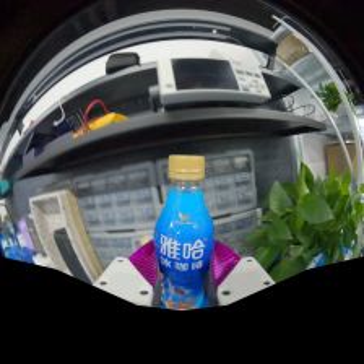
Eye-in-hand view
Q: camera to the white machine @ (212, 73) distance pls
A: 19.0cm
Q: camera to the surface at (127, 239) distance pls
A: 38.3cm
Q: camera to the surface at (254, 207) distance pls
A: 39.9cm
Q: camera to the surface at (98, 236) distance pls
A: 37.6cm
